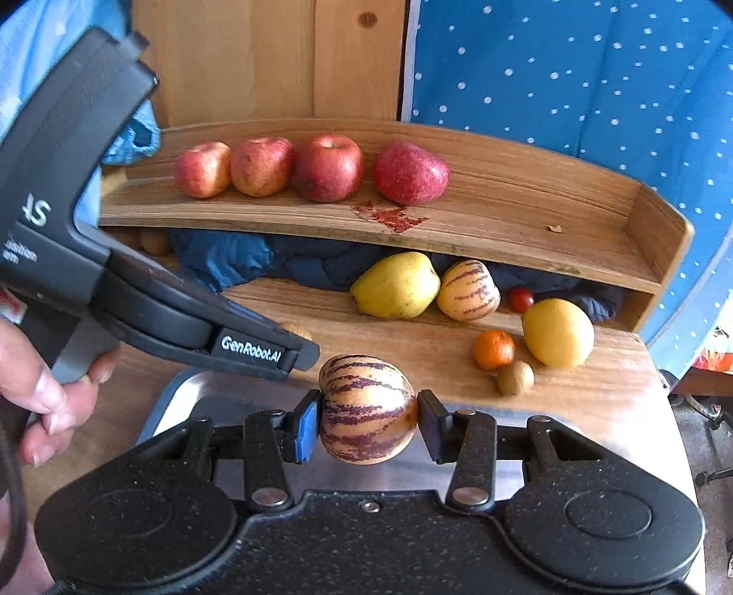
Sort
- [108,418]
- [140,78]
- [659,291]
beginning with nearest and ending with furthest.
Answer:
[140,78] → [108,418] → [659,291]

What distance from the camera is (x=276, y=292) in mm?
316

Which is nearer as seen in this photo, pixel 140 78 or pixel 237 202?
pixel 140 78

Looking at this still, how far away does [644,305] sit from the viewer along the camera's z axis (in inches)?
10.83

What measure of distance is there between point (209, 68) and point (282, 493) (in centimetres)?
43.5

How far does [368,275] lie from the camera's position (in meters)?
0.278

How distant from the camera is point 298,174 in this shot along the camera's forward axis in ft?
0.946

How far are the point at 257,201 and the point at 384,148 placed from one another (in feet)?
0.433

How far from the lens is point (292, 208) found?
300mm

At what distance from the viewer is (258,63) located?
288mm

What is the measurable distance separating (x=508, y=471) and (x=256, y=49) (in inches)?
17.86

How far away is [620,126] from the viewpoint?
0.253 metres

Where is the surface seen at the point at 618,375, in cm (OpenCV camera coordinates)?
(23.0, 5.6, 25.4)

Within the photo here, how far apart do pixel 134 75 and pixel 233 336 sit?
8.7 centimetres

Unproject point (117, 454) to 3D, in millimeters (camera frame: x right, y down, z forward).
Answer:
(-182, 100, 181)

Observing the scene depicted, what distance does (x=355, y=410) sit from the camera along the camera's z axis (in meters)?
0.120

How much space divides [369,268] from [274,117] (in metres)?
0.212

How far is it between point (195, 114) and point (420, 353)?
385mm

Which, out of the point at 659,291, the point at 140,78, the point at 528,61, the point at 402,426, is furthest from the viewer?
the point at 659,291

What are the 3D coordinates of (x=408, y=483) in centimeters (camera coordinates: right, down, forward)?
(2.3, 10.3, 19.1)

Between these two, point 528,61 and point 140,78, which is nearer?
point 140,78

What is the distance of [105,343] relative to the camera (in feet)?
0.345

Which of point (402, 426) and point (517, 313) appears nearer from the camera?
point (402, 426)
